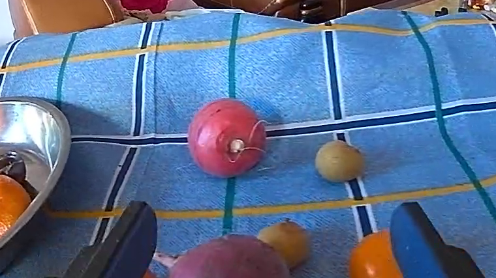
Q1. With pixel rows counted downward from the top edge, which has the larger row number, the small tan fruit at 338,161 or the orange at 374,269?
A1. the orange

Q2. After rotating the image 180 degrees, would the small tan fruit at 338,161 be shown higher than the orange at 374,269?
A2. no

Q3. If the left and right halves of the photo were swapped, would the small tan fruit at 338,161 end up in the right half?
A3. no

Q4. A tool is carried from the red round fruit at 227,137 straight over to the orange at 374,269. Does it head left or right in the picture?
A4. right

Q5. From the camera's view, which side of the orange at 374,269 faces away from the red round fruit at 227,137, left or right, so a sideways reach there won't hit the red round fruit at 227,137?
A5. right

